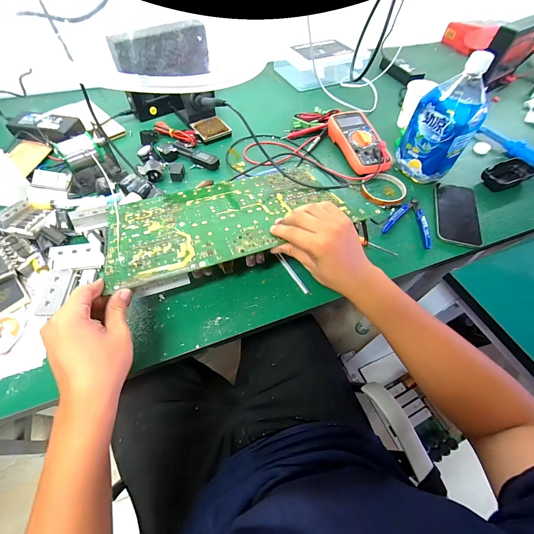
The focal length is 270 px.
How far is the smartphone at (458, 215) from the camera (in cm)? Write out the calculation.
Edges: (458, 186), (458, 245)
Actual size across the view ~ 10.7 cm
Size in pixels = 245 - 186 = 59 px
Depth = focal length * actual size / size in pixels = 270 * 10.7 / 59 = 49.0 cm
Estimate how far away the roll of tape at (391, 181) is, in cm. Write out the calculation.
Edges: (360, 190), (407, 190)
Actual size across the view ~ 8.9 cm
Size in pixels = 407 - 360 = 47 px
Depth = focal length * actual size / size in pixels = 270 * 8.9 / 47 = 51.1 cm
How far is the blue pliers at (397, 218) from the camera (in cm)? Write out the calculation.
Edges: (382, 229), (431, 247)
Actual size across the view ~ 9.1 cm
Size in pixels = sqrt((431 - 382)**2 + (247 - 229)**2) = 52 px
Depth = focal length * actual size / size in pixels = 270 * 9.1 / 52 = 47.2 cm
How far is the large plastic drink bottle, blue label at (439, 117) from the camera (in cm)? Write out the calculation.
Edges: (492, 52), (407, 177)
Actual size across the view ~ 26.9 cm
Size in pixels = sqrt((492 - 407)**2 + (177 - 52)**2) = 151 px
Depth = focal length * actual size / size in pixels = 270 * 26.9 / 151 = 48.1 cm
